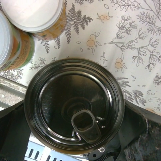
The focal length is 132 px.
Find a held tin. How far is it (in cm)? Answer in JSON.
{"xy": [67, 84], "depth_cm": 11.0}
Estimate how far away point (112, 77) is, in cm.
10.6
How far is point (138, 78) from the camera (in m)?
0.220
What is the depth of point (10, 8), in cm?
13.5
